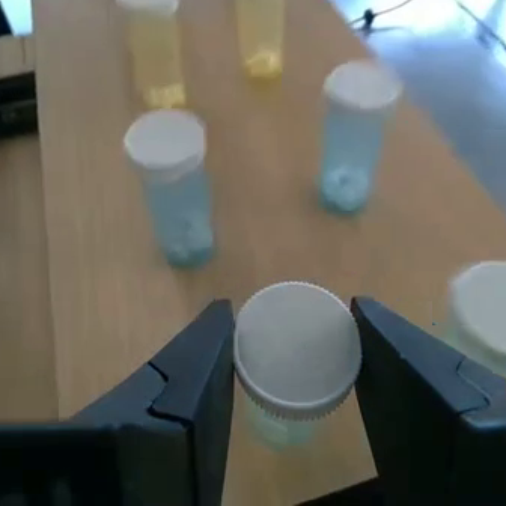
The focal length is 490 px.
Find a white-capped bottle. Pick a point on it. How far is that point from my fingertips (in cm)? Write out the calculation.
Where the fingertips would meet: at (296, 317), depth ~ 10.9 cm
White-capped bottle: at (295, 351), depth ~ 9.5 cm
Ahead = object depth - fingertip depth = 9.5 - 10.9 = -1.4 cm
Right of the fingertips ~ -0.1 cm
Down from the fingertips ~ 0.4 cm
Distance = sqrt(ahead**2 + right**2 + down**2) = sqrt((-1.4)**2 + (-0.1)**2 + 0.4**2) = 1.5 cm
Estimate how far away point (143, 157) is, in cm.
15.2
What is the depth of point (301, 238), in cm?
20.6
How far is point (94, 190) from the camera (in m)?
0.227
